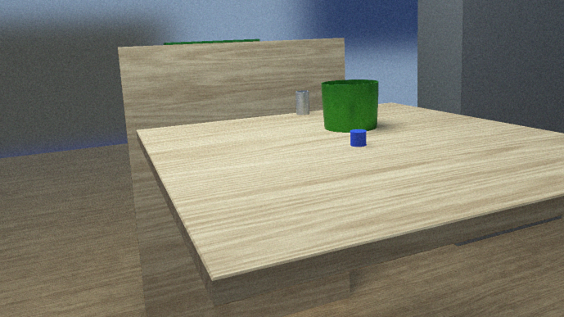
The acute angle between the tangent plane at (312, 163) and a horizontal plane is 0 degrees.
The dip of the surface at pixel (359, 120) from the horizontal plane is 87 degrees.
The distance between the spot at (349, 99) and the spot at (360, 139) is 6 inches.
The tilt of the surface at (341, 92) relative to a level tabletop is 88 degrees.
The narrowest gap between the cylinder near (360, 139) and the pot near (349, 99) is 4 inches.
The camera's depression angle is 15 degrees.
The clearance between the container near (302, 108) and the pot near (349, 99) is 7 inches.
